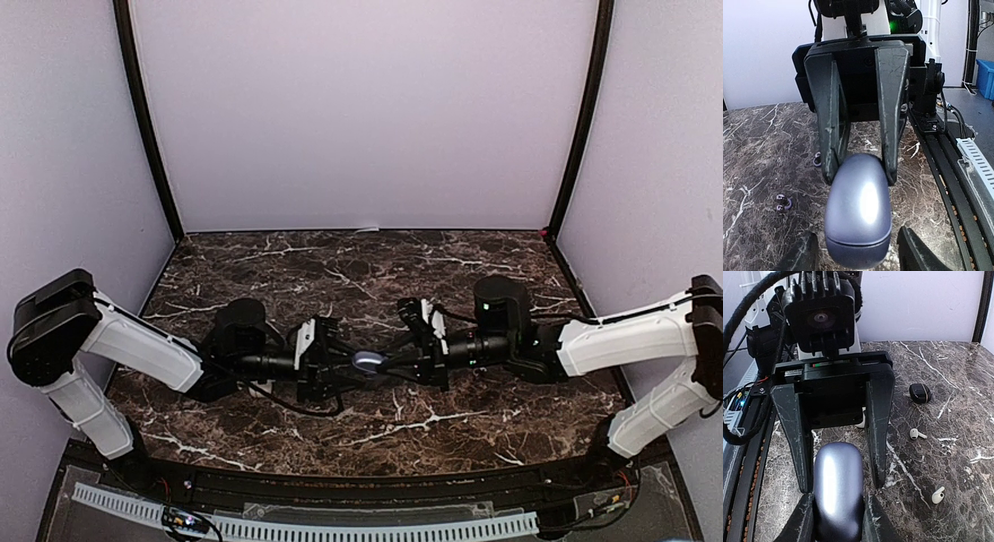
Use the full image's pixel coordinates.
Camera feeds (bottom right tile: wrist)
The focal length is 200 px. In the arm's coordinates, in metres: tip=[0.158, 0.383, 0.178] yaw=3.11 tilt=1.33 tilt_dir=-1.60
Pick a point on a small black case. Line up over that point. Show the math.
Small black case: at (919, 393)
Spot straight below the gripper: (838, 503)
Gap right in the picture ~ 0.164 m
Gap up in the picture ~ 0.272 m
Picture right, in the arm's axes = (cos(yaw), sin(yaw)) = (cos(3.11), sin(3.11)) = (-1.000, 0.032)
Picture up, in the arm's axes = (-sin(yaw), cos(yaw)) = (-0.032, -1.000)
Move = gap right * picture right + gap up * picture up = 0.164 * (-1.000, 0.032) + 0.272 * (-0.032, -1.000) = (-0.173, -0.267) m
Target = tip + move = (0.158, 0.383) + (-0.173, -0.267) = (-0.015, 0.116) m
Length of the move = sqrt((-0.173)**2 + (-0.267)**2) = 0.318 m
Lined up already (within 0.02 m)? 0.318 >= 0.02, so no
